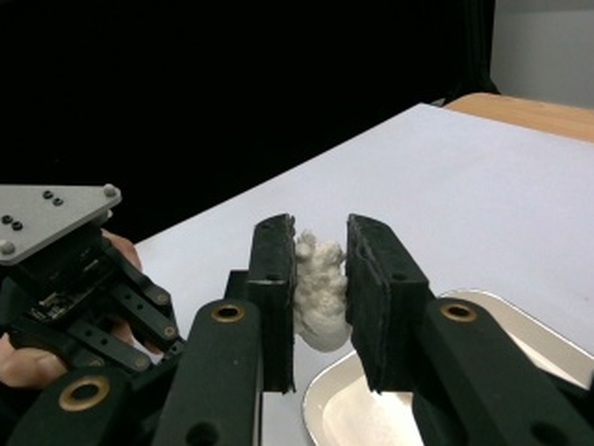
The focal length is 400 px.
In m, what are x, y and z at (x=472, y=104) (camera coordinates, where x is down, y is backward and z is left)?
(-0.170, -0.587, -0.252)

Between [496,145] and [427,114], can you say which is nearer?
[496,145]

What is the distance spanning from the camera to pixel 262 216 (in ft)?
1.60

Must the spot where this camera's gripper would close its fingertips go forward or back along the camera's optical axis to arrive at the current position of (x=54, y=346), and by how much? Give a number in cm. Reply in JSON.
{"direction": "forward", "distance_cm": 10.0}

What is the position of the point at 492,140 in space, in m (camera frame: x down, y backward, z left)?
(-0.094, -0.464, -0.223)

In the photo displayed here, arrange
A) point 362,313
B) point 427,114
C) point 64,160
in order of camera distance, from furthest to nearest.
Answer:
point 64,160 → point 427,114 → point 362,313

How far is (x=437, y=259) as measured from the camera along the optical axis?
0.34 meters

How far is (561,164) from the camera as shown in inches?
15.30

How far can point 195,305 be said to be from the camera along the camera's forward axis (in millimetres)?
386

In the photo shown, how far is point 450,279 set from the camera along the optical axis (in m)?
0.32

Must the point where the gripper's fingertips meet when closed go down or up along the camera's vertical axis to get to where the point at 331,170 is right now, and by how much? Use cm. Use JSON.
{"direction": "up", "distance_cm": 7.6}

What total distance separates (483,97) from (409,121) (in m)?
0.12

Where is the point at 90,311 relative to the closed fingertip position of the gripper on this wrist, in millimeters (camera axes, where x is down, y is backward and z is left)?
(46, -121, 127)

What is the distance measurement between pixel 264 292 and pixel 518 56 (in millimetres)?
1178

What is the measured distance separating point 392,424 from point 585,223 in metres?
0.22

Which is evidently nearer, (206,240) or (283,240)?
(283,240)

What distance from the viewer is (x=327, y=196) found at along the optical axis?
47.7 centimetres

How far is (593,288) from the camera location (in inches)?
10.67

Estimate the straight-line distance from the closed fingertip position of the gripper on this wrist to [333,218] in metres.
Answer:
0.32

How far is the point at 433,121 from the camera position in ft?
1.81

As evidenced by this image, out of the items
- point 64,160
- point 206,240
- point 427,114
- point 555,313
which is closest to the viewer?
point 555,313

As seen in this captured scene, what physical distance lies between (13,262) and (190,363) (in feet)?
0.56

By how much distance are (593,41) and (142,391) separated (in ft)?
3.63

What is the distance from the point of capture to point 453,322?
0.07 meters

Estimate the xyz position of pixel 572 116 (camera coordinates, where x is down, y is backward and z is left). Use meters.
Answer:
(-0.126, -0.480, -0.324)

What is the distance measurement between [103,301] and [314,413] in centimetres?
14.6

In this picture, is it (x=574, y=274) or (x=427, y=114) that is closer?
(x=574, y=274)
